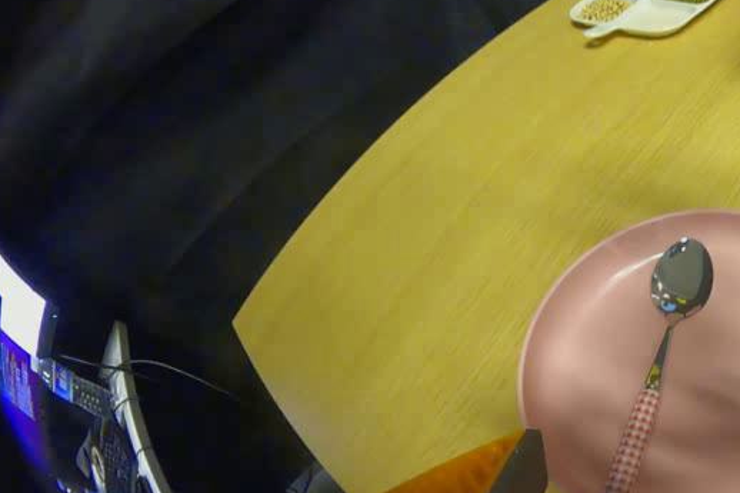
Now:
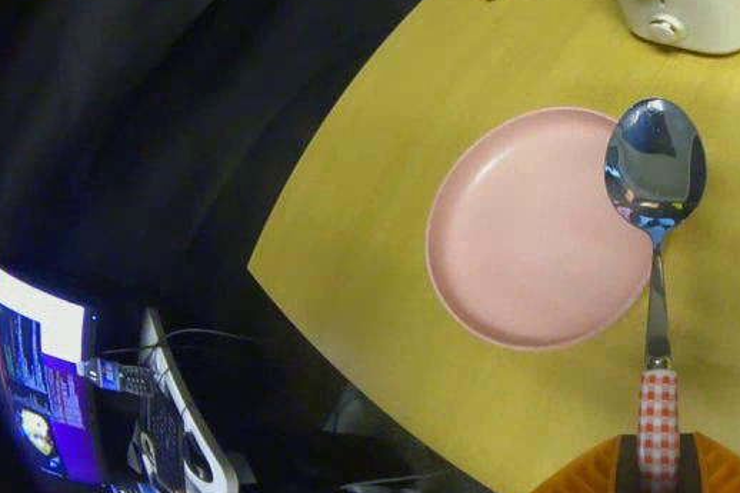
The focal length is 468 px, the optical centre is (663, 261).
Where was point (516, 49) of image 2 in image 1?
[635, 112]
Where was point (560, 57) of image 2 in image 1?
[699, 132]
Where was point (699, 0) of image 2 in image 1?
out of view
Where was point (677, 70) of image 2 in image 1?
out of view
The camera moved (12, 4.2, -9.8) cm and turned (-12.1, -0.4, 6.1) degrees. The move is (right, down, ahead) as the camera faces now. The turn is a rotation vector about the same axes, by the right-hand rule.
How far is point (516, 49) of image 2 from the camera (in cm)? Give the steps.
Match in image 1: (635, 112)
Lens distortion: too large to triangulate
Depth by eye ≈ 45.1 cm
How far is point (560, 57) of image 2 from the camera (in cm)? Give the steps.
Match in image 1: (699, 132)
Lens distortion: too large to triangulate
Depth by eye ≈ 43.1 cm
